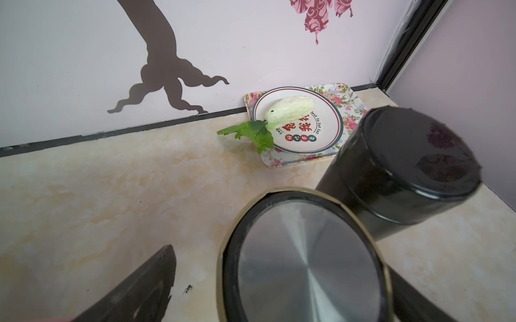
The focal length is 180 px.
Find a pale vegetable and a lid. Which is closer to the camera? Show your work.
Pale vegetable: at (293, 108), depth ≈ 37.2 cm
Lid: at (303, 266), depth ≈ 6.7 cm
Depths: 6.7 < 37.2
Closer to the camera: lid
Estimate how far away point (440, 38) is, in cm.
44.4
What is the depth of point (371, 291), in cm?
6.4
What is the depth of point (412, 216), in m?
0.098
